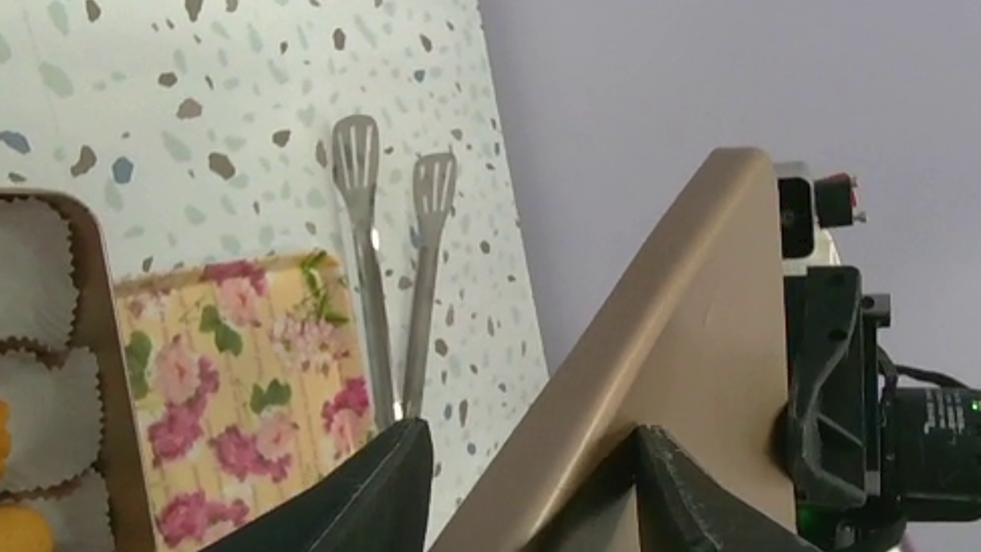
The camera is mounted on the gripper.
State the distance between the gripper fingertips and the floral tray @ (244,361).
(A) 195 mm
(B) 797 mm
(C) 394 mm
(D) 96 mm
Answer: C
